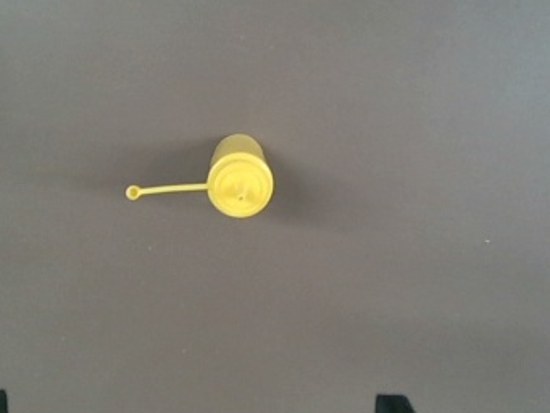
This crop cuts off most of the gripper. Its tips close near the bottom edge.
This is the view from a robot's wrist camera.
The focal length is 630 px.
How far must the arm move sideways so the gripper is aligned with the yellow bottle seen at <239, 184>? My estimate is 14 mm right.
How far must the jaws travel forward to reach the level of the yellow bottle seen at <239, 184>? Close to 282 mm.
